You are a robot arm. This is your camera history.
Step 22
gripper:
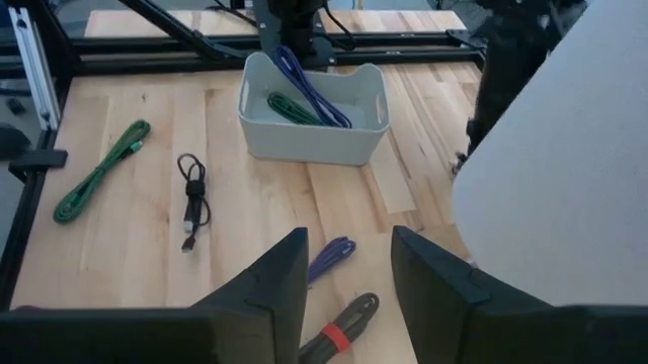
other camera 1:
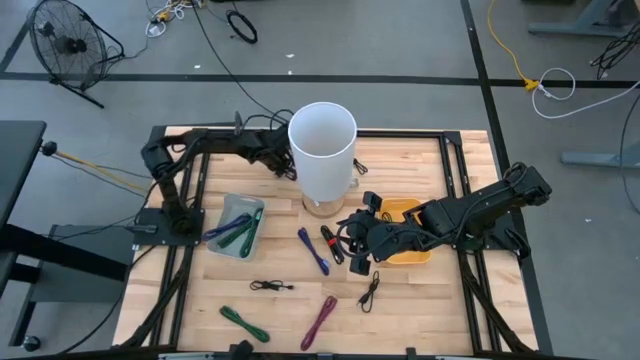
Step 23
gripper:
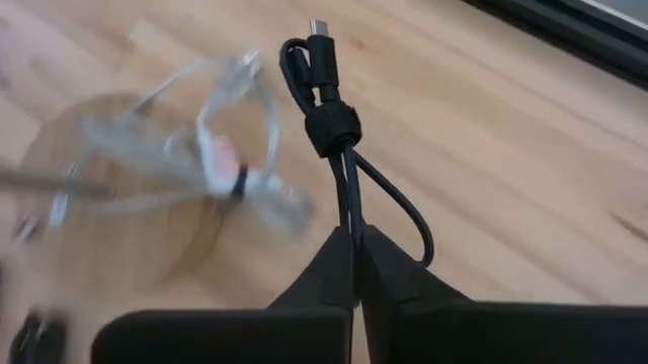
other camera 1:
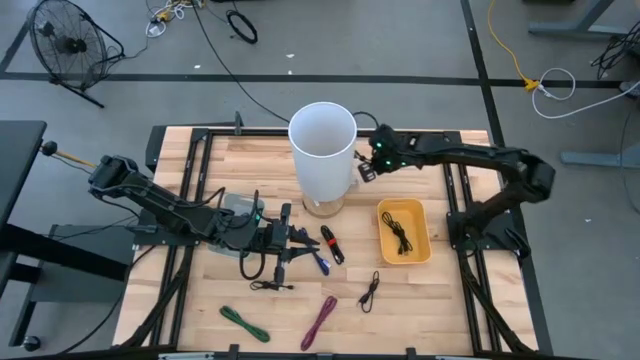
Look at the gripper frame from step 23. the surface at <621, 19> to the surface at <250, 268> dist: 31cm
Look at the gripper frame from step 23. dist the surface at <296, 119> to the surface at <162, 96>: 11cm
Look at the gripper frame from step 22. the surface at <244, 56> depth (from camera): 56cm
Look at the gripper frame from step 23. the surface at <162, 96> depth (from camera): 27cm
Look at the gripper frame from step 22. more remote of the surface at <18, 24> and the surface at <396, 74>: the surface at <396, 74>
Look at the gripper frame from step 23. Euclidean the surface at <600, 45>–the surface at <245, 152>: 26cm
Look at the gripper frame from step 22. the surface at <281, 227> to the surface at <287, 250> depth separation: 33cm
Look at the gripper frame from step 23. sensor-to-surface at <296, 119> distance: 25cm
